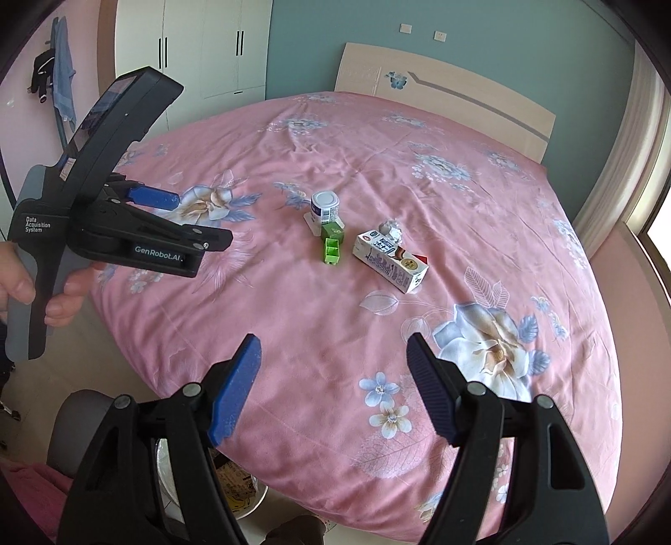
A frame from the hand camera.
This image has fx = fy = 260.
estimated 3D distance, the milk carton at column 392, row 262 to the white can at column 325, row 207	14.8 cm.
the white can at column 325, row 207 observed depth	43.1 cm.
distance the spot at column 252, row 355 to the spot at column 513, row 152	205.2 cm.
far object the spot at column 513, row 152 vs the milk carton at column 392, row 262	The spot at column 513, row 152.
